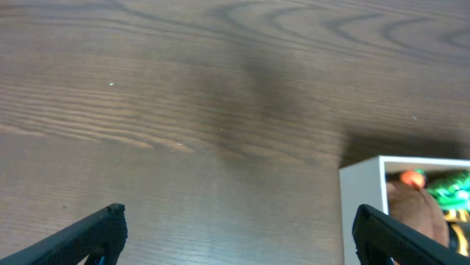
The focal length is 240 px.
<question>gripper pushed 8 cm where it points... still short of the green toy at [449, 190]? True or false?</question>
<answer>True.</answer>
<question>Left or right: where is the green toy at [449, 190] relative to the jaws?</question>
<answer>Right.</answer>
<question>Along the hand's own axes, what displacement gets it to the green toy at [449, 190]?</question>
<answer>Right: 23.5 cm; down: 9.8 cm; forward: 13.6 cm.</answer>
